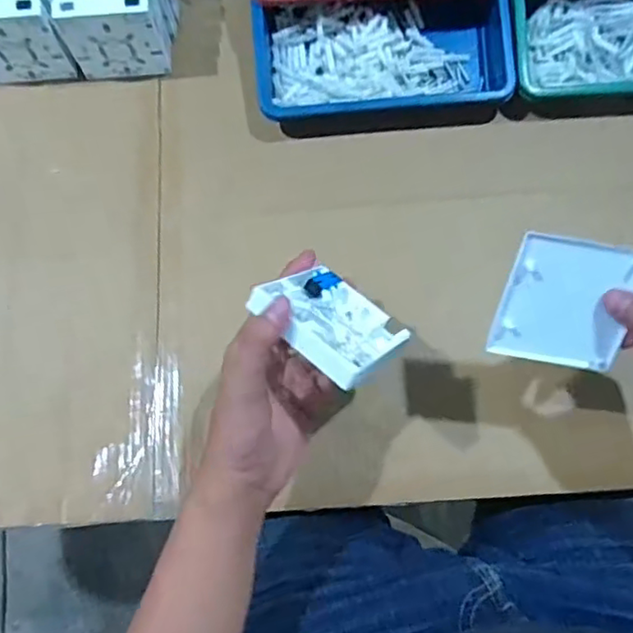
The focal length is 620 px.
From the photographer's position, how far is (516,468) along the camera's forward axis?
499 mm

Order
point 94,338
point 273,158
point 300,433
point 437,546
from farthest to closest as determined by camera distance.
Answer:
point 273,158 → point 94,338 → point 437,546 → point 300,433

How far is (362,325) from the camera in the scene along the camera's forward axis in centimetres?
43.6

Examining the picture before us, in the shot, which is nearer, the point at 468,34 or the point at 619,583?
the point at 619,583

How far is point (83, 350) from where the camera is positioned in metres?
0.545

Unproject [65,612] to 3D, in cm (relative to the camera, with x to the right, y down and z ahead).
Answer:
(-47.3, 55.8, 117.1)

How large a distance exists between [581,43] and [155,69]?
409 millimetres

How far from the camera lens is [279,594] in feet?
1.514

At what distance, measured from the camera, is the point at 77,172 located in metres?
0.583

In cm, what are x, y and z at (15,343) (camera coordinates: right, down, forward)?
(-26.9, 2.4, 55.8)

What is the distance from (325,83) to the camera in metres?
0.585

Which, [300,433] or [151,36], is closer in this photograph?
[300,433]

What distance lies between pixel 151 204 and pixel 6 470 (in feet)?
0.863

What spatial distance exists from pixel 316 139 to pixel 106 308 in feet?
0.839

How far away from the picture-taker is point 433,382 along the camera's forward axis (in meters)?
0.520

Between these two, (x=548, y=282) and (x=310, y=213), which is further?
(x=310, y=213)

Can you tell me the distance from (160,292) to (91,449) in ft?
0.484

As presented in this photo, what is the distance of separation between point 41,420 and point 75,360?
57 mm

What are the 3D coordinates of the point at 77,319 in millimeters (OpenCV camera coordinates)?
(-211, 3, 550)

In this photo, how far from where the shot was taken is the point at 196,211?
0.586 m

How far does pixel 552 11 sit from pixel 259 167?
0.313 metres

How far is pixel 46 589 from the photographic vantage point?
118.4 cm

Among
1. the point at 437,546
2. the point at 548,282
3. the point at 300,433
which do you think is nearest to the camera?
the point at 548,282
